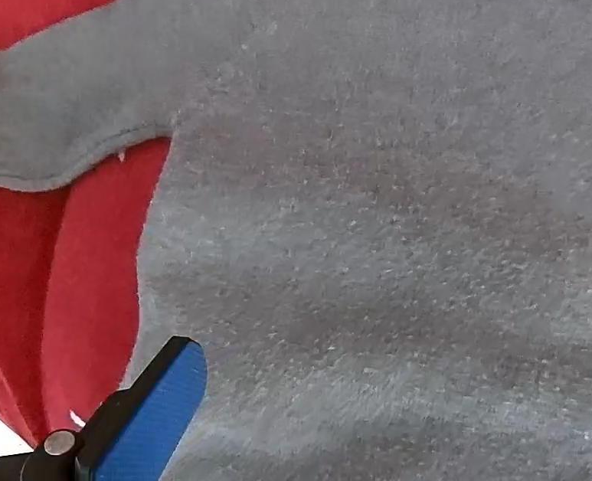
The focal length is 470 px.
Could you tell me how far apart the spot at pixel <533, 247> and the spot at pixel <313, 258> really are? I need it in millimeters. 81 millimeters
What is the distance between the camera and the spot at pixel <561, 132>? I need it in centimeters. 15.4 centimeters
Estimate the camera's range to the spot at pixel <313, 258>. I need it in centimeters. 18.1 centimeters
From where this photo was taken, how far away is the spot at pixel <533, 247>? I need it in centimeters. 15.4 centimeters
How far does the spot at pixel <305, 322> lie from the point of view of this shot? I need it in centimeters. 17.7 centimeters
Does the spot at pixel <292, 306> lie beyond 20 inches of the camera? no
